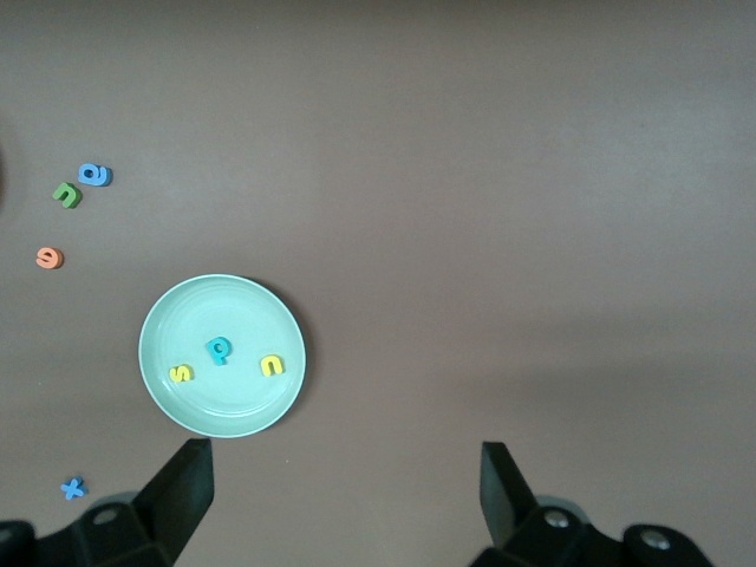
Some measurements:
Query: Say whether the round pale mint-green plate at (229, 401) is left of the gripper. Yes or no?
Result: Yes
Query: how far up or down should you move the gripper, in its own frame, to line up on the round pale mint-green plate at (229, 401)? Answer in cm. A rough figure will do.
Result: Down 13 cm
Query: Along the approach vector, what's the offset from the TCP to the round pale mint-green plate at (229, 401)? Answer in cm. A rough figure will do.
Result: 39 cm
